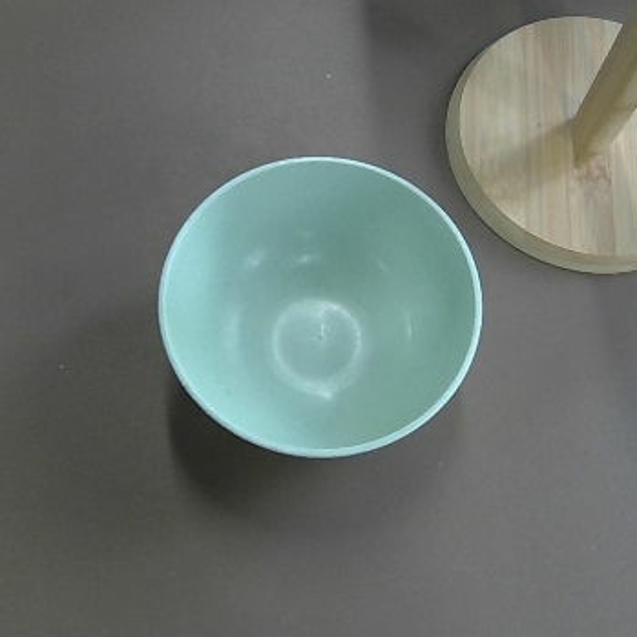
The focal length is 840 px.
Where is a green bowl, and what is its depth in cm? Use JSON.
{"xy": [320, 285], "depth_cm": 39.6}
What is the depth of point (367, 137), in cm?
44.2
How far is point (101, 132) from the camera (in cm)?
43.4
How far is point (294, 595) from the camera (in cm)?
36.4
